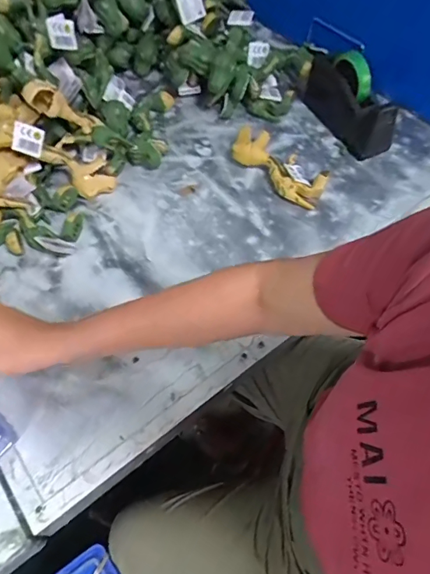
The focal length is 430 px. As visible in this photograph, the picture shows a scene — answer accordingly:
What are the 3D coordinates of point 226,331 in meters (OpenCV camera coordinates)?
(0.012, 0.049, 0.467)

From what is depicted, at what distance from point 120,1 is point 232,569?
3.265 feet

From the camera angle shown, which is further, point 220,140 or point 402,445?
point 220,140

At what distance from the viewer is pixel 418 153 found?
2.709ft

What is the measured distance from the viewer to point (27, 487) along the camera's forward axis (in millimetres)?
544

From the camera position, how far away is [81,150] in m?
0.814

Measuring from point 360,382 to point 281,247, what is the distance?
0.399 m

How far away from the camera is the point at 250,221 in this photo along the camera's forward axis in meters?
0.740

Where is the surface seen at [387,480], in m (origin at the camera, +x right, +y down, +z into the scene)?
(0.119, 0.133, 0.294)

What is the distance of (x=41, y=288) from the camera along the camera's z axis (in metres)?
0.685

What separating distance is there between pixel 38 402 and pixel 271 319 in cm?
36.7

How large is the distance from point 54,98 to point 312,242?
492 millimetres

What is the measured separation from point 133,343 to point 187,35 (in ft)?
2.198

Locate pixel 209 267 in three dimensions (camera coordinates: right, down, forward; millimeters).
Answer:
(-9, -32, 703)

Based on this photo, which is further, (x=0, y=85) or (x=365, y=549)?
(x=0, y=85)

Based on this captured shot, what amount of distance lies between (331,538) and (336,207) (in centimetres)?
53.1

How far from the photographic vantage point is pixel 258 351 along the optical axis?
2.032 feet

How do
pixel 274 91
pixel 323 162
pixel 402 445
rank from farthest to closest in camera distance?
pixel 274 91
pixel 323 162
pixel 402 445

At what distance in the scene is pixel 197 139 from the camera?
0.864 meters

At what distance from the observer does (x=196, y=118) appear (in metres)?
0.890

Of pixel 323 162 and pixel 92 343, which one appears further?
pixel 323 162

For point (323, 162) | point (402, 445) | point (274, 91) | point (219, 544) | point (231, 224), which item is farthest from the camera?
point (274, 91)

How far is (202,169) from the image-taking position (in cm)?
81.9
